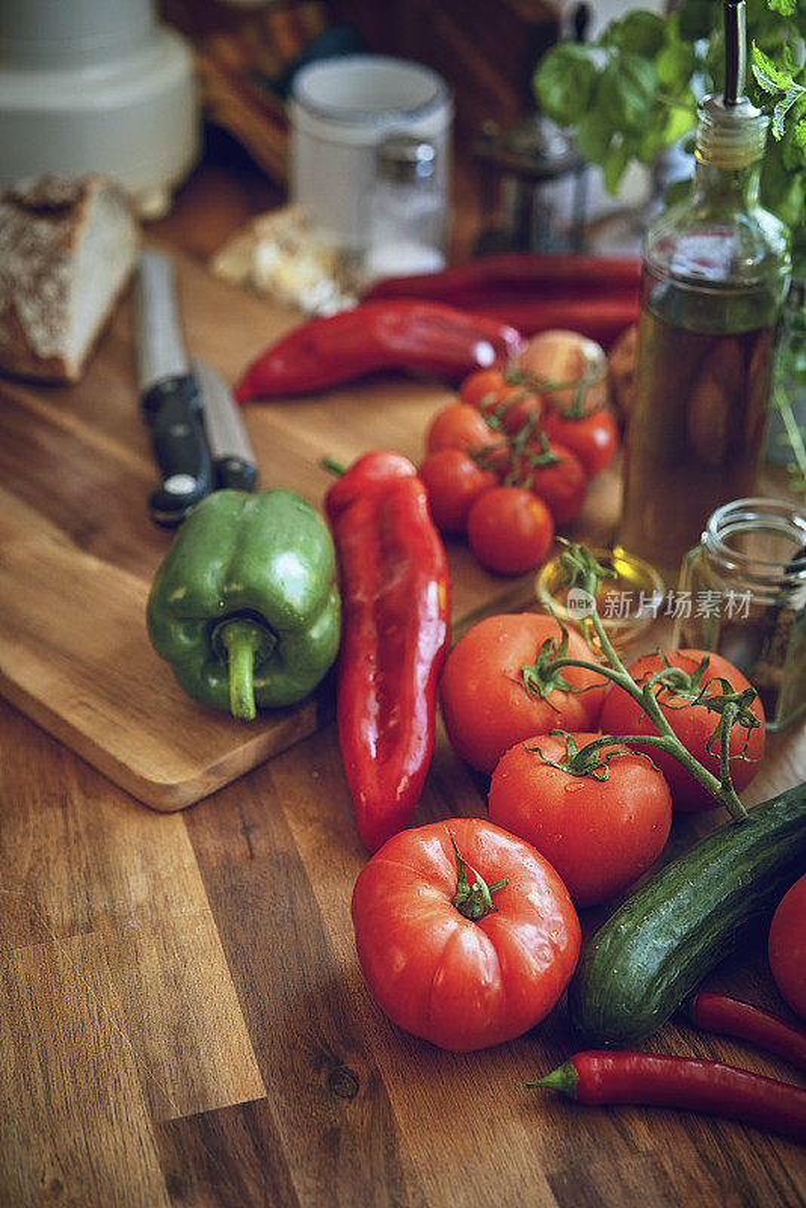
So how far away from us is the surface at <71, 754> in this picture? Report lengths in cm. Round it. Return JSON. -> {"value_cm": 81}
What's the depth of the red tomato at <458, 949> in this frame? Report lengths in cm. Round it. Return JSON. -> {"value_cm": 66}
Any idea how far the kitchen knife at <168, 396> is from the small glass dish at <612, 597>? Report lengths in cm. Round it. Return JSON. -> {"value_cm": 27}
Which is farther from the spot the photo was taken from, the kitchen knife at <168, 396> or the glass salt shaker at <406, 210>? Return JSON. -> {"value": "glass salt shaker"}
